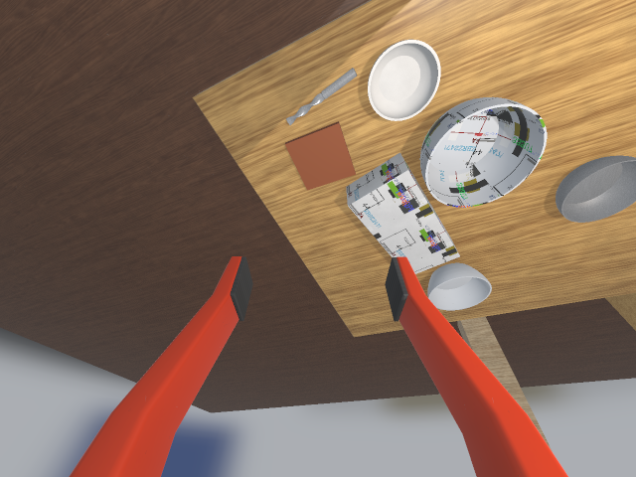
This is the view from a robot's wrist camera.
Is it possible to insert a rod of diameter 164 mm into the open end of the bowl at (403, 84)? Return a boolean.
false
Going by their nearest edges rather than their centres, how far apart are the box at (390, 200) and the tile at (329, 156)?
about 13 mm
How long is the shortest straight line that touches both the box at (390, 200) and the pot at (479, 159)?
about 11 mm
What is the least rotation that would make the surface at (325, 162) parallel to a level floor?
about 0°
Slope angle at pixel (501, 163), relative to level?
about 73°
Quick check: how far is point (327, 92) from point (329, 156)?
about 91 mm
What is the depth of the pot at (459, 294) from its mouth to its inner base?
about 47 mm
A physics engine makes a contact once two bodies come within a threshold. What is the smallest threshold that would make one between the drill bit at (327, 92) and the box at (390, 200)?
about 131 mm
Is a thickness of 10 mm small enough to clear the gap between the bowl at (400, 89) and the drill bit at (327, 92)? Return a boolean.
true
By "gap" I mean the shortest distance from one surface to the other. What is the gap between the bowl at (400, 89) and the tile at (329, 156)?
about 52 mm
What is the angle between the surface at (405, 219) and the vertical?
about 90°
